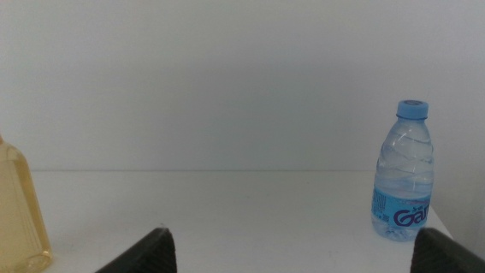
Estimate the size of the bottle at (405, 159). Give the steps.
Actual span ≈ 16.5 cm
Edge pixels: (396, 240), (413, 100)
Span in the image = √((413 − 396)² + (240 − 100)²) = 141 px
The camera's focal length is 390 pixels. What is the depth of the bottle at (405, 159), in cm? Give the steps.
Distance = focal length × actual span / span in the image = 390 × 16.5 / 141 = 45.6 cm
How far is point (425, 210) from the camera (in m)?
0.458
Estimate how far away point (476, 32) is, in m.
0.567
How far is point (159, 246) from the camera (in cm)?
10.3
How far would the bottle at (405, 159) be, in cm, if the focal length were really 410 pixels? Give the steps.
Distance = focal length × actual span / span in the image = 410 × 16.5 / 141 = 48.0 cm
